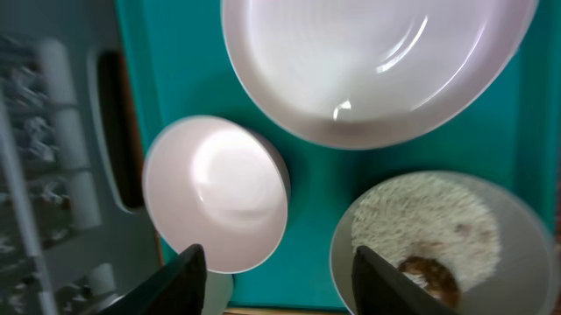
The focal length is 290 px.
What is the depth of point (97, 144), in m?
0.249
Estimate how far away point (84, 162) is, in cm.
24.0
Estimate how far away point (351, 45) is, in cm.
20.3
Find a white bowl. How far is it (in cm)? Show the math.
Location: (361, 70)
Endpoints: (237, 74), (498, 74)
Size in the image = 498 - 237 = 261 px
Physical size ≈ 16.6 cm
Depth = focal length · physical size / size in the image = 290 · 16.6 / 261 = 18.4 cm
